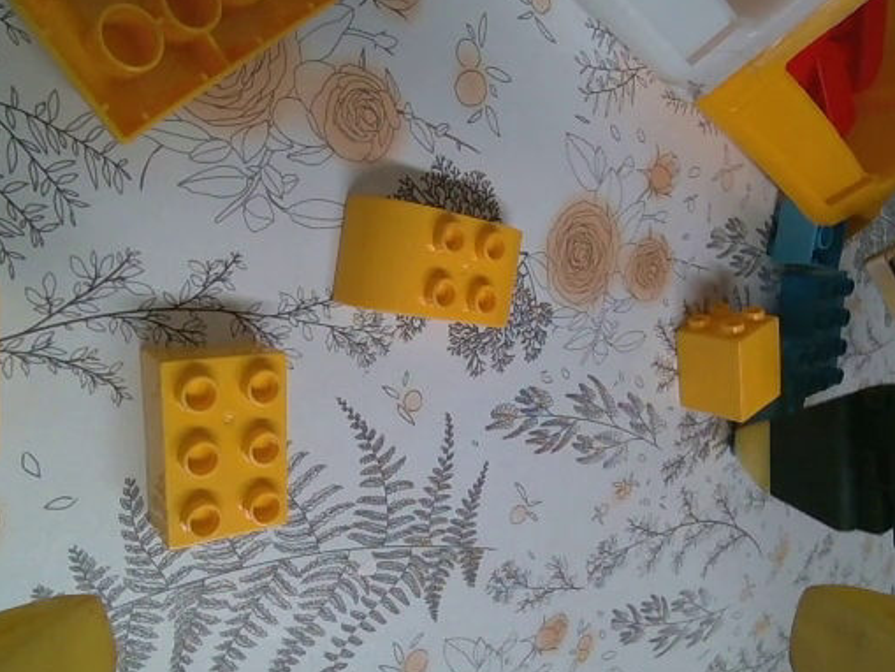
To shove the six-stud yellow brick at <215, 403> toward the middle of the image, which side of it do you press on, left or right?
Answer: left
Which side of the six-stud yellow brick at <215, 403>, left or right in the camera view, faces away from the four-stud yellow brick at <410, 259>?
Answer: left
